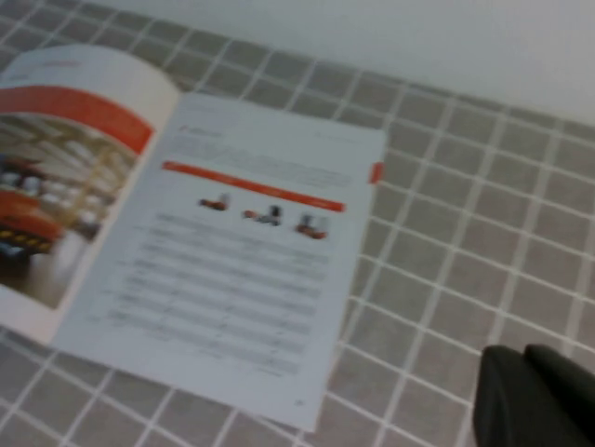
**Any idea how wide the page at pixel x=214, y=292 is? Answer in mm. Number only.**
210

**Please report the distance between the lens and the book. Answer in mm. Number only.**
487

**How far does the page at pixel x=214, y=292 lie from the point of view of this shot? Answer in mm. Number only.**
453

